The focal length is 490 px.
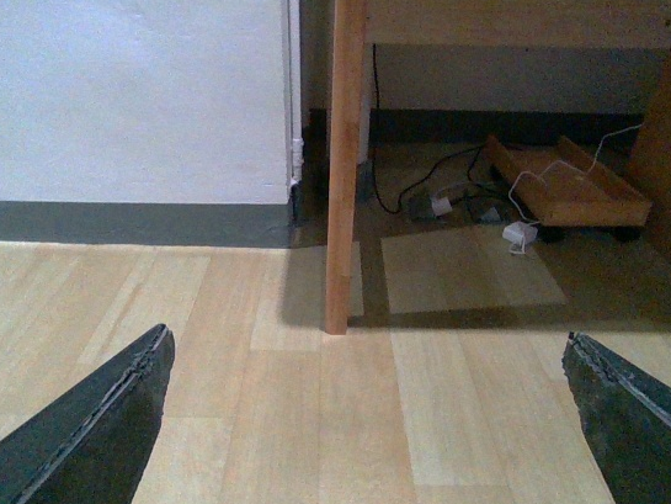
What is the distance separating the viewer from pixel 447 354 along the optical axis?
84.3cm

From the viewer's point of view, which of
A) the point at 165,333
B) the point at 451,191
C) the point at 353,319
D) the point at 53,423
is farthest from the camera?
the point at 451,191

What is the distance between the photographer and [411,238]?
3.754 ft

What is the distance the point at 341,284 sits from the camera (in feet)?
2.647

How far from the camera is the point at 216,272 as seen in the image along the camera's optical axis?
101.1cm

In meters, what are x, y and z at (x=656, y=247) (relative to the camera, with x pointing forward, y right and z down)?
(1.080, 0.702, -0.011)

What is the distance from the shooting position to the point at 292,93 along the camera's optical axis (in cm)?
90.3

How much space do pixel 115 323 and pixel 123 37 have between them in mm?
501

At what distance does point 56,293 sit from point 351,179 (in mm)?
627

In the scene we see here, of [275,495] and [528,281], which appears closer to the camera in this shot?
[275,495]

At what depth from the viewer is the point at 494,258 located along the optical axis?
1086 millimetres

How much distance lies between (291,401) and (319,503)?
0.168 m

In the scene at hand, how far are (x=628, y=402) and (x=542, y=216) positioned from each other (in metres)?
1.128

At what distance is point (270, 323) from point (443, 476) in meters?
0.395

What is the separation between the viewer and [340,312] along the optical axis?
842 mm

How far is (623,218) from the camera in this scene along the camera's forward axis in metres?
1.094

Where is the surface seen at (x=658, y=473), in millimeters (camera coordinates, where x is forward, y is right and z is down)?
(78, 50, 35)

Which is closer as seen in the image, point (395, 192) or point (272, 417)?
point (272, 417)

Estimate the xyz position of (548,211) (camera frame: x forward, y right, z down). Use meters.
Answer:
(1.100, 0.474, -0.091)

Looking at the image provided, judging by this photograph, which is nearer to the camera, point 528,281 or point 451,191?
point 528,281

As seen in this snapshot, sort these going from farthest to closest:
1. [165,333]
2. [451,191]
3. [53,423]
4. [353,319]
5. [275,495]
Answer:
[451,191], [353,319], [275,495], [165,333], [53,423]

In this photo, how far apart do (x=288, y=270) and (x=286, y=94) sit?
355 mm

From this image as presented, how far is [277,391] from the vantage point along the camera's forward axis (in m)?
0.769
